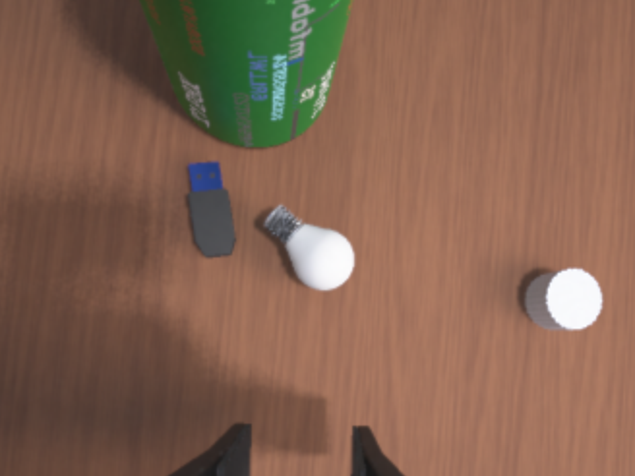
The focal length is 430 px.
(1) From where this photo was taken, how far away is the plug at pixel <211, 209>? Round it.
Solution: 18 centimetres
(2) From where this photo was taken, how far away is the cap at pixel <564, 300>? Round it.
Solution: 18 centimetres
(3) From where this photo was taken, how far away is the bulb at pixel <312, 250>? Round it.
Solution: 16 centimetres
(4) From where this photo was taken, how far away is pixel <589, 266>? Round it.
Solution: 20 centimetres
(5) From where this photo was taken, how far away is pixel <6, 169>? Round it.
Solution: 18 centimetres
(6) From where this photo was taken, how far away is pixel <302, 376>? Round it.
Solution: 17 centimetres
